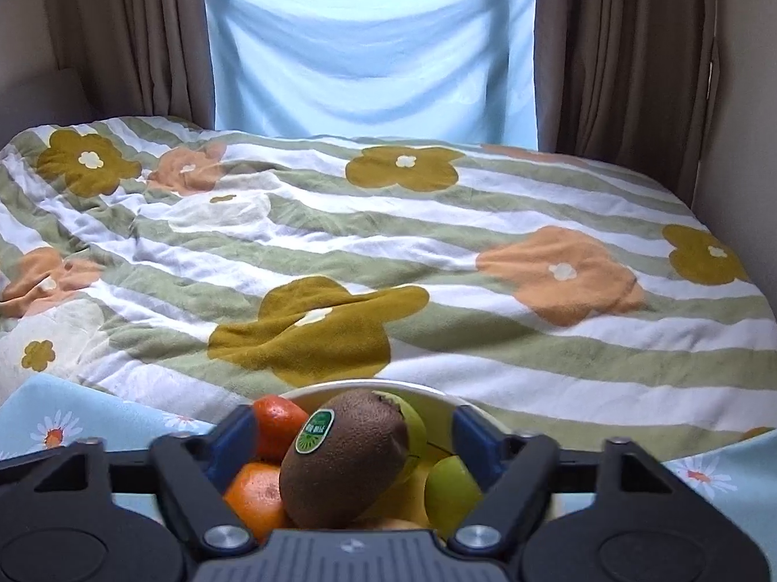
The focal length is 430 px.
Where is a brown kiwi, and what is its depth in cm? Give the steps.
Location: (350, 449)
Endpoints: (305, 423), (378, 496)
Size in pixels = √((378 - 305)² + (496 - 423)²) = 103 px
Actual size ≈ 3.8 cm
Depth = focal length · actual size / size in pixels = 430 · 3.8 / 103 = 15.9 cm
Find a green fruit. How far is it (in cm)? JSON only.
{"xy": [452, 493], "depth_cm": 17.0}
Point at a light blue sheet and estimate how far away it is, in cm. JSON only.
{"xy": [395, 47], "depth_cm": 116.7}
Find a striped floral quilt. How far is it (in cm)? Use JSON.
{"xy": [168, 265], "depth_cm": 75.2}
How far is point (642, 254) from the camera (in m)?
0.67
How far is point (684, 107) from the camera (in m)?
0.85
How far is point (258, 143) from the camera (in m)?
1.07
